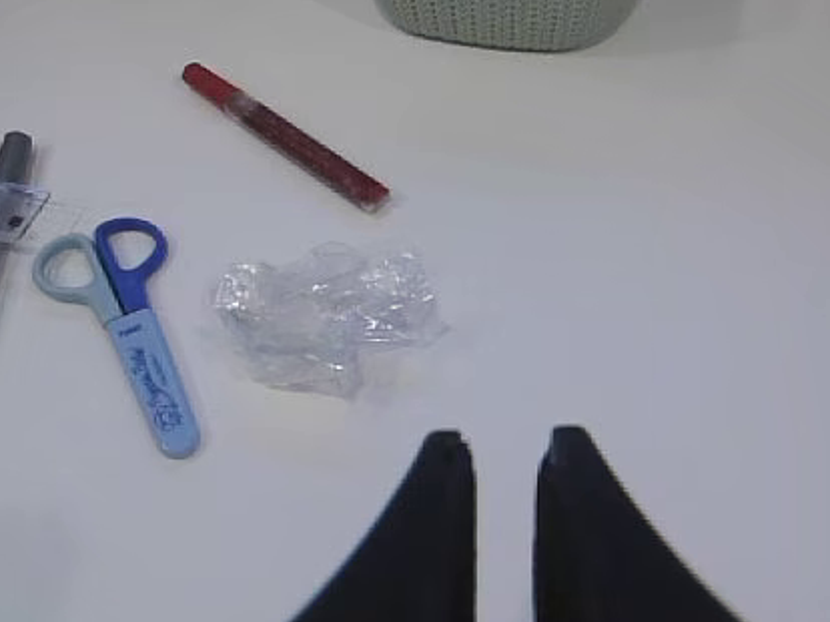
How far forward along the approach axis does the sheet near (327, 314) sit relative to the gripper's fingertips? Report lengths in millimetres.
267 mm
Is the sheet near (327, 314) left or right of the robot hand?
left
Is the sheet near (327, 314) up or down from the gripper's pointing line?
down
